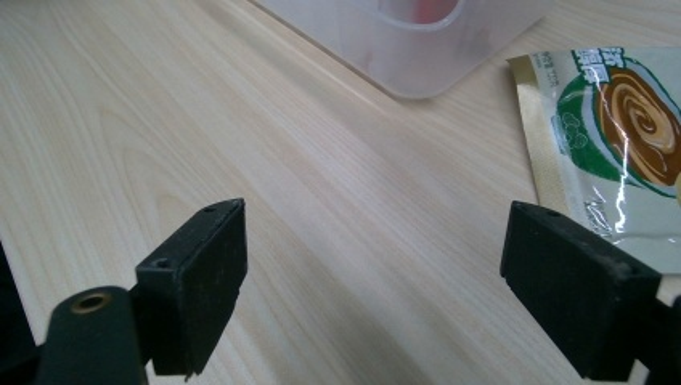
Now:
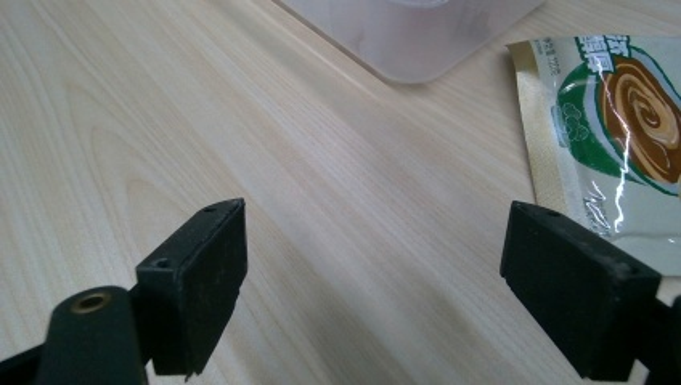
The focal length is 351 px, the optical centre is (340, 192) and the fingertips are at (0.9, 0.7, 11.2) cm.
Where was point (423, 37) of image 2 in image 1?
[427, 57]
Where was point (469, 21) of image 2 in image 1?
[471, 39]
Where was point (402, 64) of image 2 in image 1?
[408, 82]
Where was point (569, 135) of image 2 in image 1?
[569, 143]
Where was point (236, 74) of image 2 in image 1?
[254, 95]
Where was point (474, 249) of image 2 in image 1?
[482, 252]
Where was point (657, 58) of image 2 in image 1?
[651, 68]
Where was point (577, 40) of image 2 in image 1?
[574, 54]
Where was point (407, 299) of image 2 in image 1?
[419, 300]
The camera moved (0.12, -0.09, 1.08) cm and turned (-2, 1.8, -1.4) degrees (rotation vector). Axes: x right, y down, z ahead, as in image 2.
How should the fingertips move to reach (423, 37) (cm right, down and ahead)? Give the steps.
Match in image 1: (427, 57)
Lens distortion: small
Without the rotation = (427, 57) rotated by (2, -1.8, 1.4) degrees = (420, 46)
Disparity in y = 46 - 37 = 9 px, too small to triangulate
Depth ≈ 14.4 cm
Right of the camera = (x - centre x) × depth / focal length = (423 - 340) × 14.4 / 351 = 3.4 cm
Down from the camera = (y - centre y) × depth / focal length = (37 - 192) × 14.4 / 351 = -6.4 cm
From the fingertips = (right, down, depth) - fingertips = (3.4, -6.4, 14.4) - (0.9, 0.7, 11.2) = (2.5, -7.1, 3.2) cm
Between the fingers? no
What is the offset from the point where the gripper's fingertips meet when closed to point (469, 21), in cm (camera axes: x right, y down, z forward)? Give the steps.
Match in image 1: (471, 39)
Lens distortion: small
Without the rotation = (471, 39) rotated by (2, -1.8, 1.4) degrees = (464, 29)
Disparity in y = 29 - 21 = 8 px, too small to triangulate
Depth ≈ 15.4 cm
Right of the camera ≈ 5.8 cm
Down from the camera ≈ -7.6 cm
From the fingertips = (right, down, depth) - fingertips = (5.8, -7.6, 15.4) - (0.9, 0.7, 11.2) = (4.9, -8.3, 4.2) cm
Between the fingers? no
